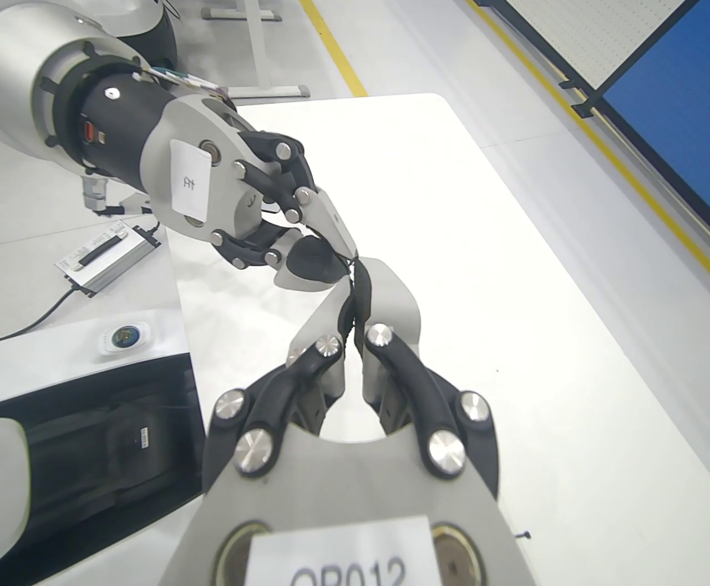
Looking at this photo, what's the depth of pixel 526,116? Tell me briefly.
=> Pixel 526,116 has a depth from the camera of 166.3 cm.
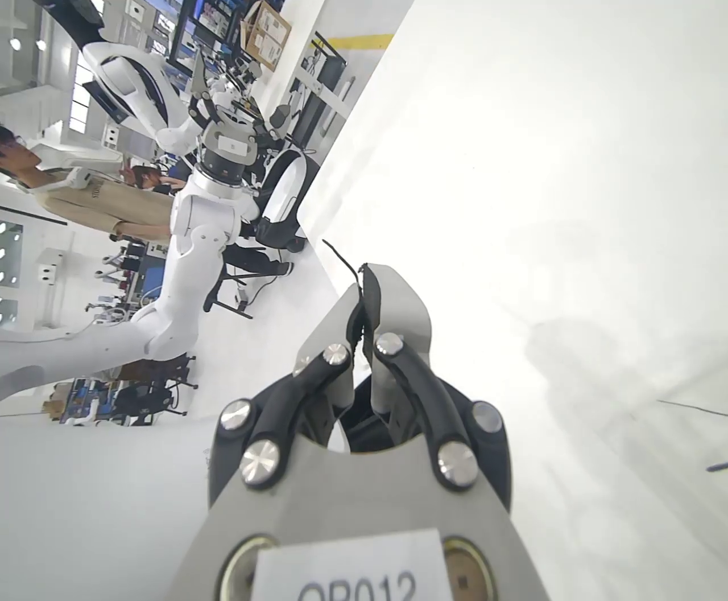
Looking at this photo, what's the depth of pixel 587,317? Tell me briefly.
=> Pixel 587,317 has a depth from the camera of 21.1 cm.
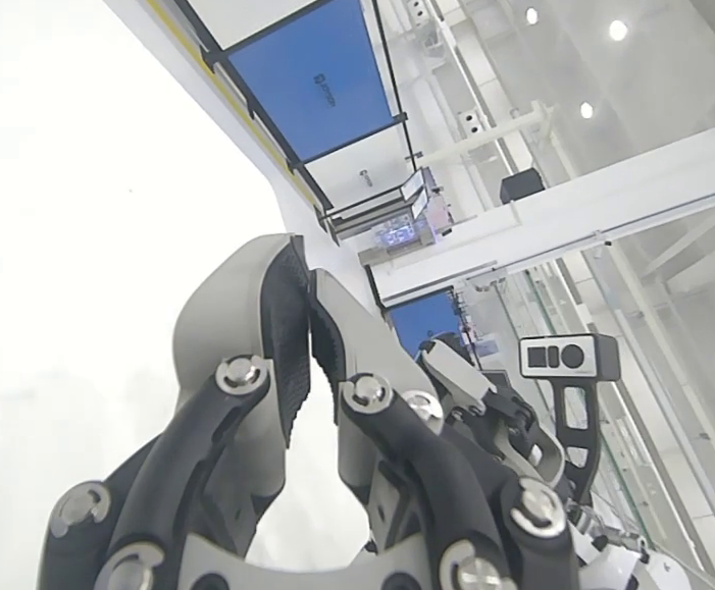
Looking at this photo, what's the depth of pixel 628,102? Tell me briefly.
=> Pixel 628,102 has a depth from the camera of 363.6 cm.
